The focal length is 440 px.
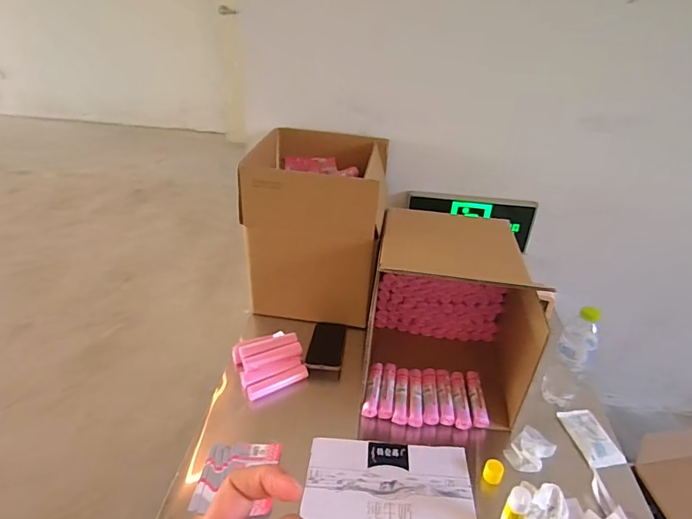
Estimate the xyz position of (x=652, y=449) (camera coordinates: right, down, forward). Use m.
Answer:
(0.936, 0.578, 1.298)

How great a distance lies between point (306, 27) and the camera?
1.238 m

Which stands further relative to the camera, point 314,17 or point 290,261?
point 314,17

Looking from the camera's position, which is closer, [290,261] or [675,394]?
[290,261]

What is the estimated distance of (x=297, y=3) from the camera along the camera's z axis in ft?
3.983

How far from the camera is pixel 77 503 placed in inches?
44.86

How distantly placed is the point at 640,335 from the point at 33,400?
2.250m

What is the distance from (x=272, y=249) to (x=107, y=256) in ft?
5.877

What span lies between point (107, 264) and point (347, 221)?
6.039 ft

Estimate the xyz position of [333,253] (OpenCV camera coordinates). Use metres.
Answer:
(-0.027, -0.014, 0.982)

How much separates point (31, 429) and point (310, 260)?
1208 mm

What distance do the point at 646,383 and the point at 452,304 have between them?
1.239 m

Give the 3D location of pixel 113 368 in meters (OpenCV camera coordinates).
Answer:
(-0.880, 0.414, 1.704)

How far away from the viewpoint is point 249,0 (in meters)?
1.188

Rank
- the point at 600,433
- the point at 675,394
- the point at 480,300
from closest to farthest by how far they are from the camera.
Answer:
the point at 600,433, the point at 480,300, the point at 675,394

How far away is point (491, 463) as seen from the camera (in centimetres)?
77.1

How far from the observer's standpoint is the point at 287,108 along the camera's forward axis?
1.285 m

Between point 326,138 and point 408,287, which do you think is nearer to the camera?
point 408,287

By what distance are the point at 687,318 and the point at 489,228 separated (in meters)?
1.179

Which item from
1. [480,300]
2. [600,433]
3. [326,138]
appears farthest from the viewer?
[326,138]

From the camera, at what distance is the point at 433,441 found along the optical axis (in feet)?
2.868

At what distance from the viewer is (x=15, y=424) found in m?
1.500

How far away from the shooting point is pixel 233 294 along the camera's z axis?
6.655 feet
